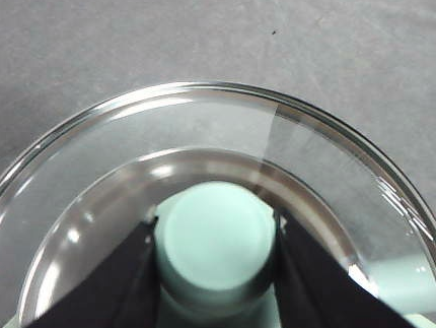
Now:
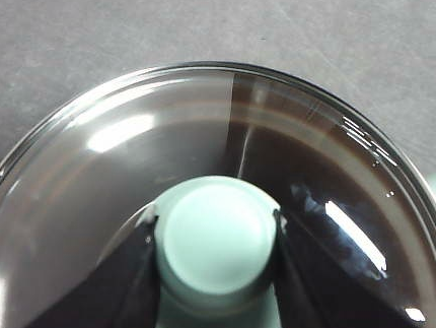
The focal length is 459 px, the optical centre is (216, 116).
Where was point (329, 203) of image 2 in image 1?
hidden
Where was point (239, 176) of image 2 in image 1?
hidden
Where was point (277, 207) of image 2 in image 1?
moved
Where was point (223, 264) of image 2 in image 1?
moved
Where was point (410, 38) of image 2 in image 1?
[424, 123]
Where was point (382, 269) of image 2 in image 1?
hidden
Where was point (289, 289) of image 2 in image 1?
on the gripper
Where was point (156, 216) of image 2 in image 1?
on the gripper
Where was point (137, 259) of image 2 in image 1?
on the gripper
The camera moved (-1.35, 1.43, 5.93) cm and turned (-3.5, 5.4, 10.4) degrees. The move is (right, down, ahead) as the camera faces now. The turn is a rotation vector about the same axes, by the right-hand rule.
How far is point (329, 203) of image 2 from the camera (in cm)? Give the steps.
In image 1: hidden, so can't triangulate
Depth by eye ~ 16.1 cm
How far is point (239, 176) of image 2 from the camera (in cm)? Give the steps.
In image 1: hidden, so can't triangulate
Depth by eye ~ 17.3 cm
